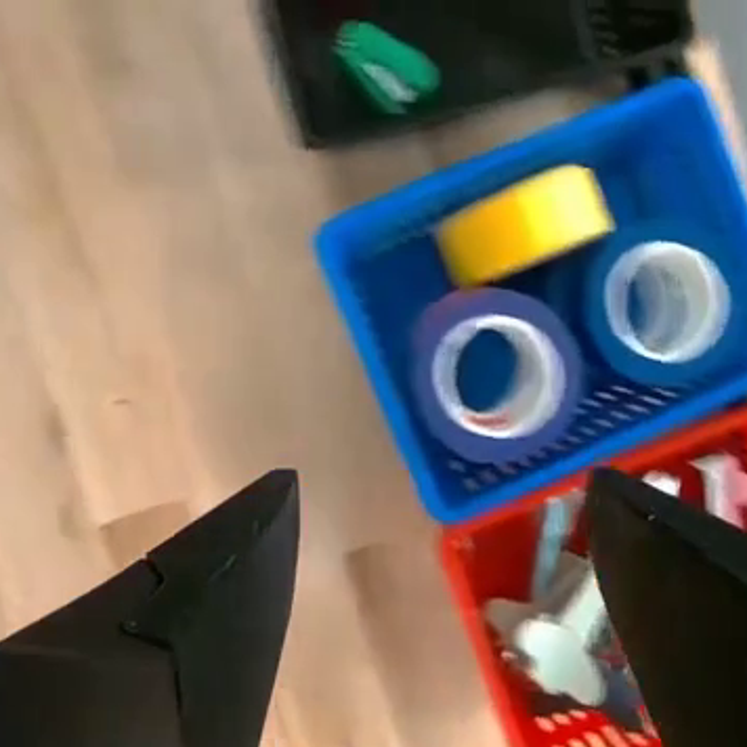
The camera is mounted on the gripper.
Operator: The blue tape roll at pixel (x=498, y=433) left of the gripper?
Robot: no
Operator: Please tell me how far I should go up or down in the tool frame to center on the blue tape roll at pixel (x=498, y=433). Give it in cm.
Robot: down: 4.7 cm
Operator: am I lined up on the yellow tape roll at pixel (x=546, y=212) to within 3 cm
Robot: no
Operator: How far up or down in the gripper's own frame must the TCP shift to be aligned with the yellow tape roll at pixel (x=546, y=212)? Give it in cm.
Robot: up: 2.8 cm
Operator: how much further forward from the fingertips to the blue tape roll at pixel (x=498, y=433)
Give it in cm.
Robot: ~12.5 cm
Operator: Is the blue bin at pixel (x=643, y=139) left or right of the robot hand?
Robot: right
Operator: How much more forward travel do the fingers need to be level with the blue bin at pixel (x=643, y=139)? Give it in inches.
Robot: ~7.6 in
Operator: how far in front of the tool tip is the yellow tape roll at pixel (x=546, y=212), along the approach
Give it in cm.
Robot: ~14.3 cm
